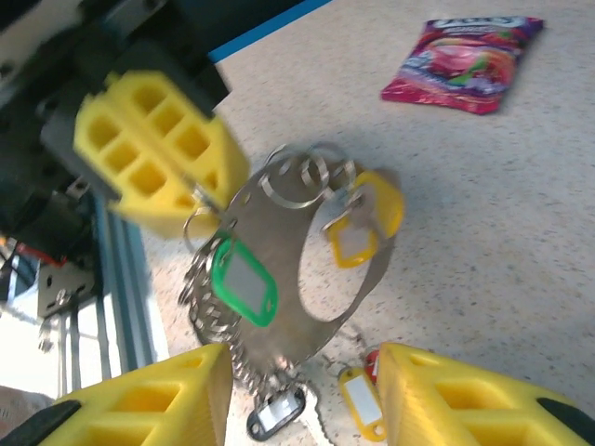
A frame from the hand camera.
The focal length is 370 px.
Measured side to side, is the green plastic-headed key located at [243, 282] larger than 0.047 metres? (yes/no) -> no
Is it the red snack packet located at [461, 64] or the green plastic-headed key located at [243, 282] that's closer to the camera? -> the green plastic-headed key
